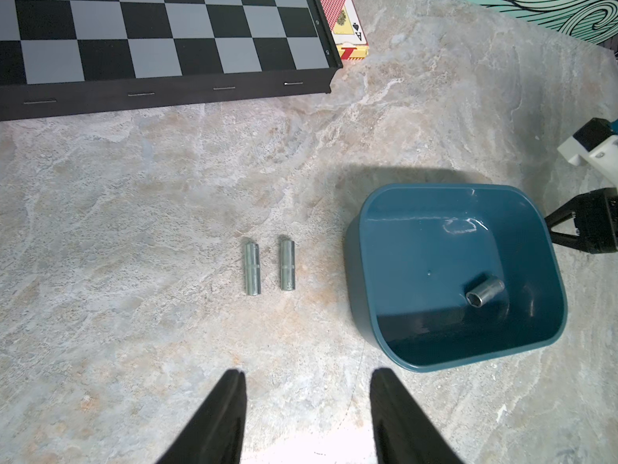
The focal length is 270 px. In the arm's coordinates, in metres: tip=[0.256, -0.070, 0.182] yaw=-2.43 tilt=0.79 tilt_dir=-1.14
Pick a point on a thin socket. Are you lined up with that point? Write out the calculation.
Thin socket: at (288, 245)
Spot straight below the gripper: (261, 339)
Offset right in the image: about 0.023 m
Offset up in the image: about 0.085 m
Image right, in the arm's axes = (cos(yaw), sin(yaw)) = (cos(-2.43), sin(-2.43)) = (-0.757, -0.653)
Image up, in the arm's axes = (-sin(yaw), cos(yaw)) = (0.653, -0.757)
Move = offset right * image right + offset up * image up = 0.023 * (-0.757, -0.653) + 0.085 * (0.653, -0.757) = (0.038, -0.079) m
New position = tip + move = (0.256, -0.070) + (0.038, -0.079) = (0.294, -0.149) m
Distance to move = sqrt(0.038^2 + (-0.079)^2) = 0.088 m
Lined up (within 0.02 m)? 0.088 >= 0.02, so no
